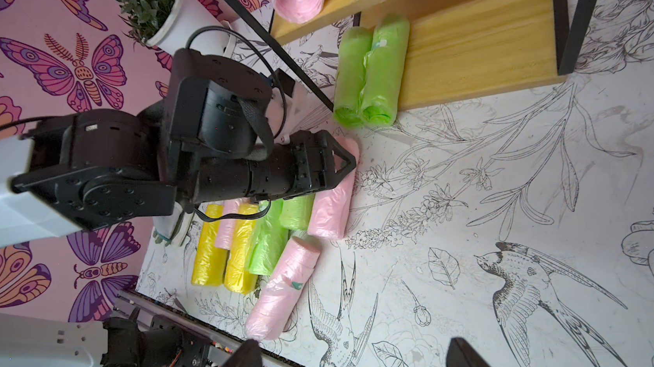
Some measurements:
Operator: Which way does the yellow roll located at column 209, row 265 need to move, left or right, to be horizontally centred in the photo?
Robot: Right
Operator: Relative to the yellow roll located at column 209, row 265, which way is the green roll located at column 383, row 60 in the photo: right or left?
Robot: Right
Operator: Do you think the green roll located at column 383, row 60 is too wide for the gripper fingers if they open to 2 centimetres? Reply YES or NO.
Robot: YES
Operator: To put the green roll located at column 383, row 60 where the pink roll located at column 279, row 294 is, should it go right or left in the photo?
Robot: Left
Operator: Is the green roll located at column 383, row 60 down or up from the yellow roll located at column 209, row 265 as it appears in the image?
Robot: Up
